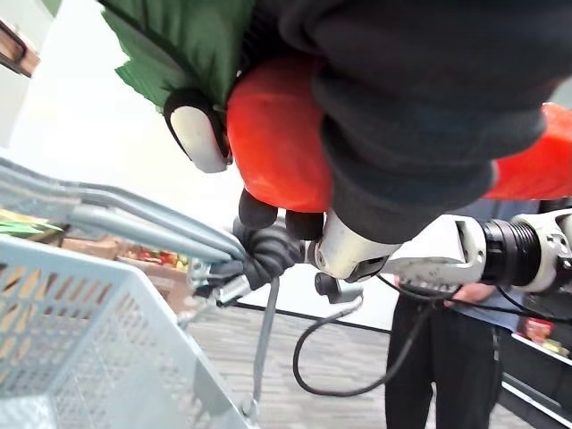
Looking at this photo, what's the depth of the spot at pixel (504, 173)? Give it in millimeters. The depth is 128 millimeters.
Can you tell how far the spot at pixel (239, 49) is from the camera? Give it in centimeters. Somewhere near 7.6 centimeters.
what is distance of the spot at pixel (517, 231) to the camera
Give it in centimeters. The spot at pixel (517, 231) sits about 25.5 centimeters away.
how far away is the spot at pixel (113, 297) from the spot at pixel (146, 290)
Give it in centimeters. approx 5.2 centimeters
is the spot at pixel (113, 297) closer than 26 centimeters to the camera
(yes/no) no
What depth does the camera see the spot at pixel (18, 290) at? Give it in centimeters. The spot at pixel (18, 290) sits about 27.8 centimeters away.
